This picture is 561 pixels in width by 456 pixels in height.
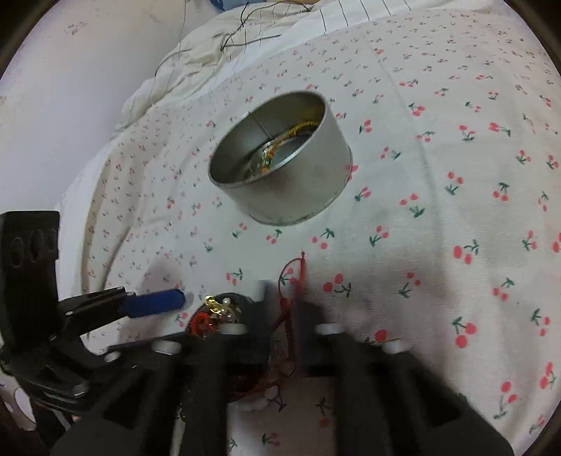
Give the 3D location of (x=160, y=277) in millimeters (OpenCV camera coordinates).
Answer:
(-137, 48, 213)

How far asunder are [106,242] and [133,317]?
0.885 ft

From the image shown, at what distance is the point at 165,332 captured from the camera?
16.1cm

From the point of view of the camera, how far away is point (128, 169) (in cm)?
37.1

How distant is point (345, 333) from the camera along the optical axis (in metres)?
0.078

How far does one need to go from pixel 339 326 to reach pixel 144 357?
0.080 m

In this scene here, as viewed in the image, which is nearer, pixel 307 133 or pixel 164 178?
pixel 307 133

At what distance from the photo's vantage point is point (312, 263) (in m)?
0.126

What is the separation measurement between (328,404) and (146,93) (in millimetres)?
848

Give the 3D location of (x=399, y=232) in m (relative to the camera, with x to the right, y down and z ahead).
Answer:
(0.061, -0.002, 0.101)

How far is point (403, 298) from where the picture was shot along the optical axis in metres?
0.089

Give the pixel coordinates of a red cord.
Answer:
(302,277)

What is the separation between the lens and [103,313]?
0.119m

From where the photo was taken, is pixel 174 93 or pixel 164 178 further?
pixel 174 93

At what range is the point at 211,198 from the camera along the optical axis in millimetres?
207

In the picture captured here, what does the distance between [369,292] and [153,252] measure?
26.6cm

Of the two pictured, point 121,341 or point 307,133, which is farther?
point 121,341

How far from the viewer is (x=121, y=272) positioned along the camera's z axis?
281 mm
